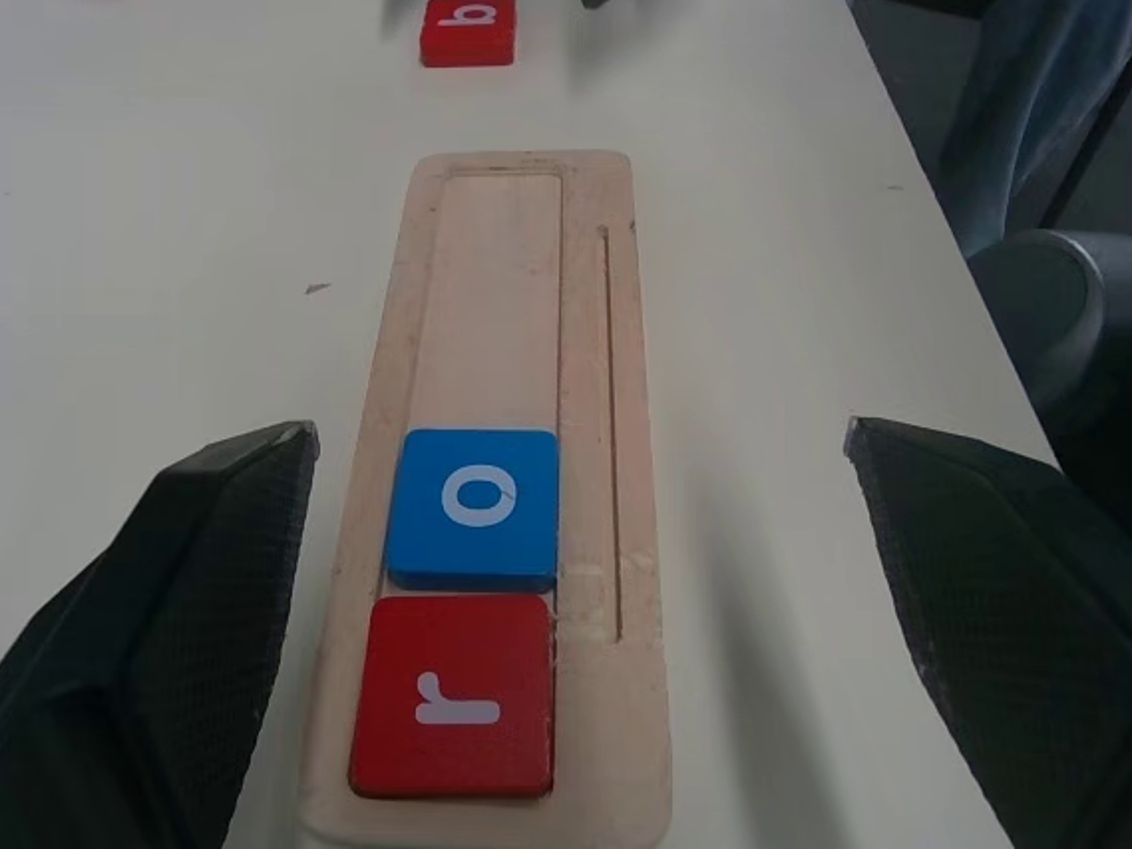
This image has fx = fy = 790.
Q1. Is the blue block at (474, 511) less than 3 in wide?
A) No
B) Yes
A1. B) Yes

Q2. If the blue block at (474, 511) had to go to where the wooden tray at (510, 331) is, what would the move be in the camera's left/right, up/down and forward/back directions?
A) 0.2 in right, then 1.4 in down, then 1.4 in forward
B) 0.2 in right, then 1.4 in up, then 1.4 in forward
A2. B) 0.2 in right, then 1.4 in up, then 1.4 in forward

